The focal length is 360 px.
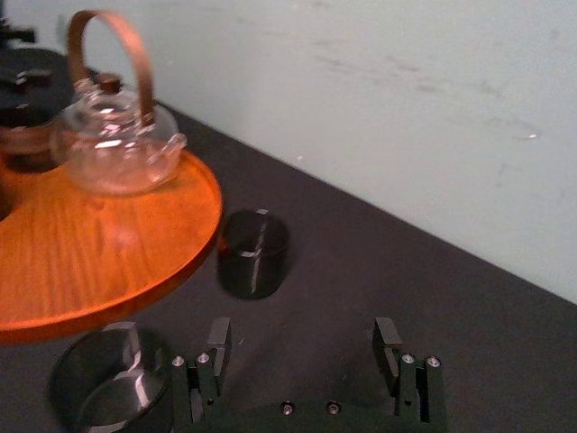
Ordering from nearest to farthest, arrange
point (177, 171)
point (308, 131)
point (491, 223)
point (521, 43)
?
point (521, 43) → point (491, 223) → point (177, 171) → point (308, 131)

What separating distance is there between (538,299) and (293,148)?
37.2 centimetres

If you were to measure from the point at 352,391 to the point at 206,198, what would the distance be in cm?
27.5

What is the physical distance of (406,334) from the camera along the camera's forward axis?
324mm

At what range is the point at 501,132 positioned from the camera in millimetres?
380

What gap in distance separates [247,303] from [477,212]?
300mm

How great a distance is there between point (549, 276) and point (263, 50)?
1.550ft

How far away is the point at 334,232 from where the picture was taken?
42.9 centimetres

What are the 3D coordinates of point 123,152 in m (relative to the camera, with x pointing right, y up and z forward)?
(-0.183, 0.077, 0.386)

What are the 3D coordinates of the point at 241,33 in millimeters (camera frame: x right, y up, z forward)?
(-73, 276, 518)

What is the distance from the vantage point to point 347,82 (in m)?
0.455

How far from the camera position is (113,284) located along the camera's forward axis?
316mm

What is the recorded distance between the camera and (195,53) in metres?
0.586

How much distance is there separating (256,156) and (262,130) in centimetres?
5.2

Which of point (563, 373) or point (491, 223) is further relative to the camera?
point (491, 223)

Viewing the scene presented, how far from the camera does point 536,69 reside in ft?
1.117

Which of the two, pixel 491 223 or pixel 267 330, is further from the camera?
pixel 491 223

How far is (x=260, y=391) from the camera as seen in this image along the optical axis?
263 mm

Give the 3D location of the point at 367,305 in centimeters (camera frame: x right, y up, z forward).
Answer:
(7.5, -8.1, 34.5)

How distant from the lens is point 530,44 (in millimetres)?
336

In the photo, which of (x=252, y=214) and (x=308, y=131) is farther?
(x=308, y=131)

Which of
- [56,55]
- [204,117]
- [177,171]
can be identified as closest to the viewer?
[177,171]

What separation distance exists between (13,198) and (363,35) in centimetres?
43.8
